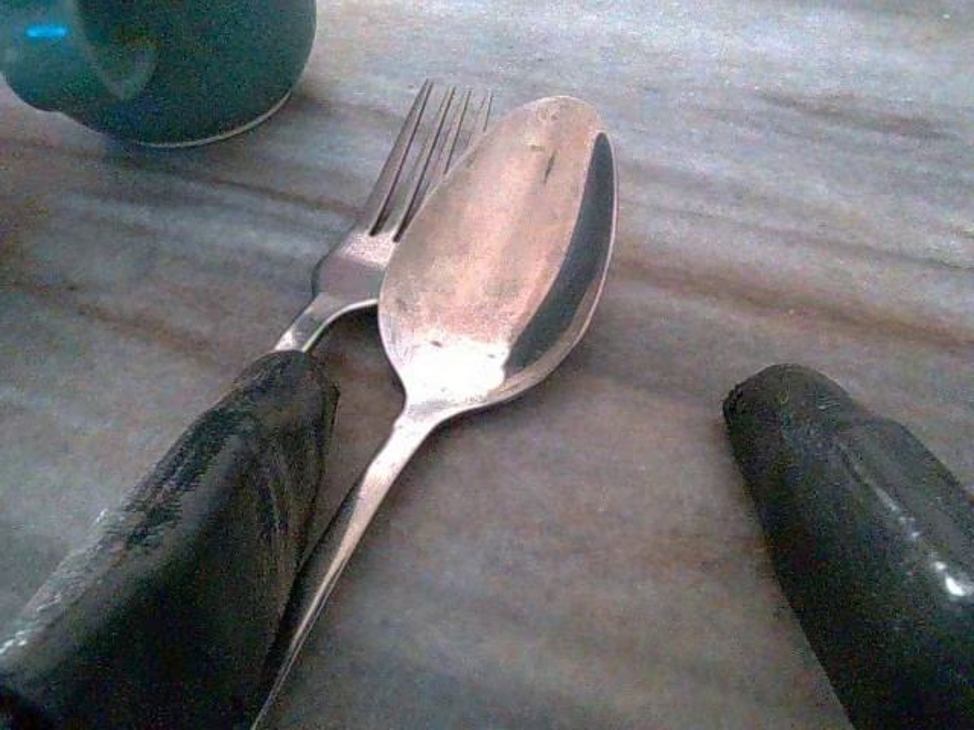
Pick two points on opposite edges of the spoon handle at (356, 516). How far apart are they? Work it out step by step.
Actual size ≈ 4.2 cm
Edge pixels: (269, 665), (419, 412)
Apparent size = √((419 - 269)² + (665 - 412)²) = 294 px
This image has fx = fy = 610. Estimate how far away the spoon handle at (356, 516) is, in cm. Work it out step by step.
Depth = focal length × actual size / apparent size = 610 × 4.2 / 294 = 8.7 cm
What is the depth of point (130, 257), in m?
0.14
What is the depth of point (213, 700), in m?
0.06
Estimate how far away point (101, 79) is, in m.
0.10
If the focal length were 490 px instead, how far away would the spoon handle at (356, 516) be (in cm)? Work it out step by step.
Depth = focal length × actual size / apparent size = 490 × 4.2 / 294 = 7.0 cm
